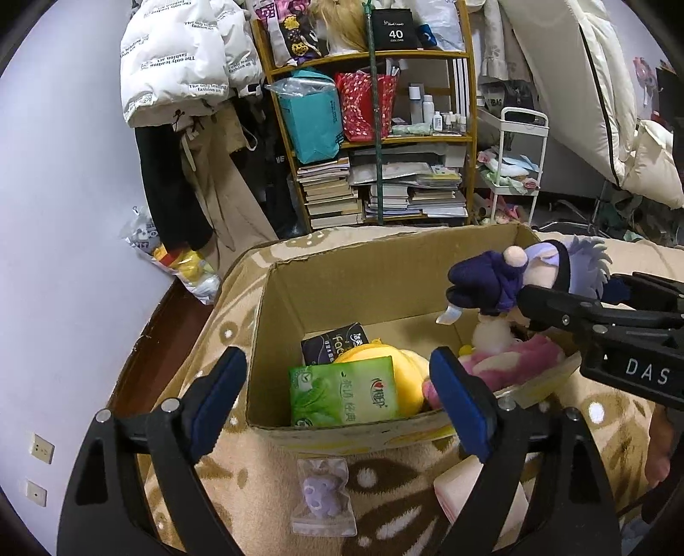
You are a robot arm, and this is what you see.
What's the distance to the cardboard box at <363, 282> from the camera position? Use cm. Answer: It's 24 centimetres away.
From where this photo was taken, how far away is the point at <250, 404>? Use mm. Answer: Estimated at 129 millimetres.
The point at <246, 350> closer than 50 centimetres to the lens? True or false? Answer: true
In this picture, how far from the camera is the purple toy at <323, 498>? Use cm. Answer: About 16 centimetres.
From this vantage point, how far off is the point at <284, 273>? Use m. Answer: 0.23 metres.
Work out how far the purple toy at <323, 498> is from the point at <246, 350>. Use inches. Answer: Straight line: 8 inches.
